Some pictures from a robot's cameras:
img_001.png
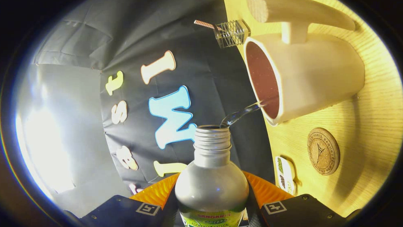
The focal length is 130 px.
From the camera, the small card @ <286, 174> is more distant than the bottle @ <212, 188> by 17.6 cm.
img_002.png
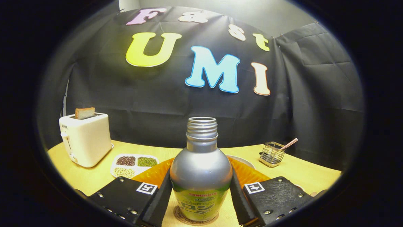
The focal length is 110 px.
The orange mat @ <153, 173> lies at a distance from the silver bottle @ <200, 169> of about 5.4 cm.
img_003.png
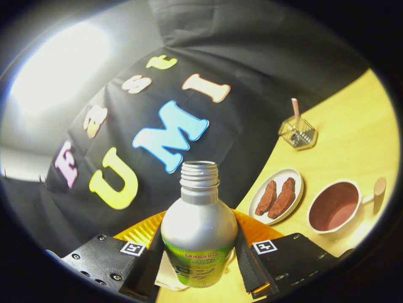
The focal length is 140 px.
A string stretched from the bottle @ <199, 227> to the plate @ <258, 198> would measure 36.6 cm.
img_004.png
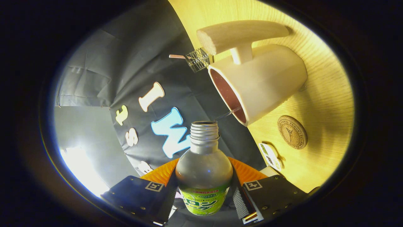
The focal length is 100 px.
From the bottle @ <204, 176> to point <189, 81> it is 70.2 cm.
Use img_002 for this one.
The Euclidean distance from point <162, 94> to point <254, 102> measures 57.9 cm.
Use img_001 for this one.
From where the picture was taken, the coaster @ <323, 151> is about 11.4 cm away.
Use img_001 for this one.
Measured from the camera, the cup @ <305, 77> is 4.9 cm away.
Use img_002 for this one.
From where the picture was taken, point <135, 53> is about 45.2 cm away.
